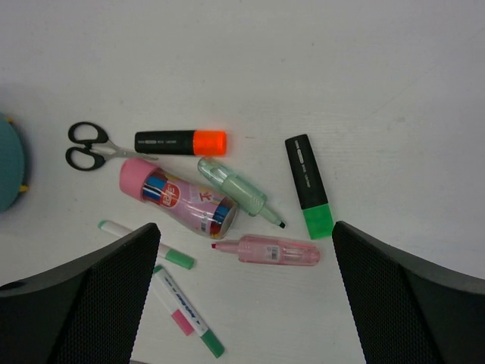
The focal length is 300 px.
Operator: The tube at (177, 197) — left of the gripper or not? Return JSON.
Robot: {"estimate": true}
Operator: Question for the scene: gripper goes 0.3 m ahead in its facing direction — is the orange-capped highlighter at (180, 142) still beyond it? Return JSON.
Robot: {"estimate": false}
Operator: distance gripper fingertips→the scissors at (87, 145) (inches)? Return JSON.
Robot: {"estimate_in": 11.4}
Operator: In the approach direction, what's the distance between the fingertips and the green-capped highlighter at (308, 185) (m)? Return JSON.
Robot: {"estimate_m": 0.109}
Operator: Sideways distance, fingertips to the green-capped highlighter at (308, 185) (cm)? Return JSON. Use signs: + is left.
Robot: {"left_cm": -6.0}
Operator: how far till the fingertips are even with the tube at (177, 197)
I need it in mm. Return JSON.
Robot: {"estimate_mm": 98}
